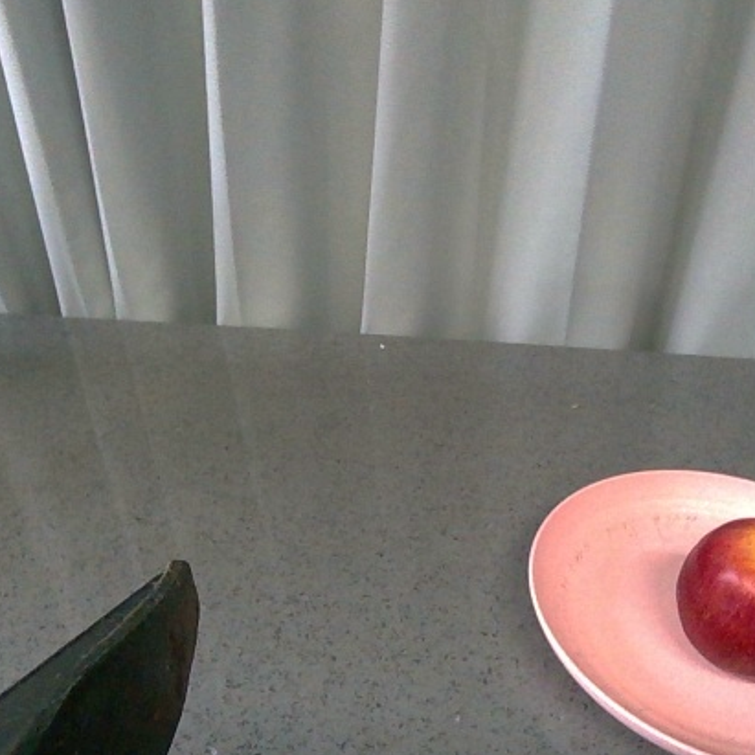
Q: If you want to line up with the apple at (741, 592), is it a left or a right move?
A: right
Q: How far is the apple at (741, 592) in front of your fingers, counting only the direction they point? (Unit: centimeters) Digits only.
A: 19.2
Q: In the gripper's own coordinates, how far up or down is the apple at (741, 592) from its approach axis? (Unit: centimeters)
A: 17.2 down
